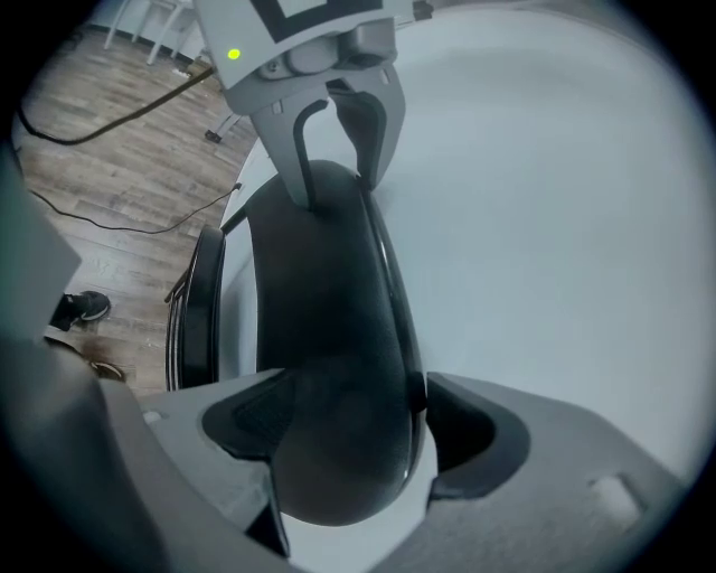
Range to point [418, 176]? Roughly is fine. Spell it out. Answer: Six inches
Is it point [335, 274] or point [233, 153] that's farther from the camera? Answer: Point [233, 153]
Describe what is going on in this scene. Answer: Two robot grippers, one at the top and one at the bottom, are positioned at opposite ends of a smooth black object over a white surface. To the left there is a wood-look floor with dark cables, and part of a person's dark shoes can be seen. Pale furniture legs stand in the background at the upper left.
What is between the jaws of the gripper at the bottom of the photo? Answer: A smooth black padded object
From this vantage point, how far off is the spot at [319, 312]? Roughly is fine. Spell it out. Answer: Four inches
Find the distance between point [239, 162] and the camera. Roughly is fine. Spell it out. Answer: Forty-five inches
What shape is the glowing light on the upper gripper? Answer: The glowing light is a small, roundish dot.
